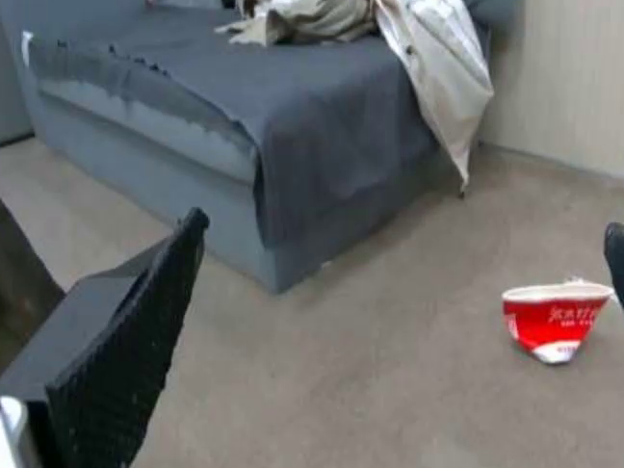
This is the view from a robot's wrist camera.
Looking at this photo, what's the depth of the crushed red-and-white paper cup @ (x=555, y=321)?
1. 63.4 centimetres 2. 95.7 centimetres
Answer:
1.
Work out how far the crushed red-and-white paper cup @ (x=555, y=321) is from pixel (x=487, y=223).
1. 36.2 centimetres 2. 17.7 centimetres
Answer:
1.
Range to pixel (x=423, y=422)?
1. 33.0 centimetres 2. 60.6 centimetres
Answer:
2.
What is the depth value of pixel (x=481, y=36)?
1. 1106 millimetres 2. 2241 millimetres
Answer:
1.
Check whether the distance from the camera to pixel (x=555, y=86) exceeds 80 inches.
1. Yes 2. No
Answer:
2.
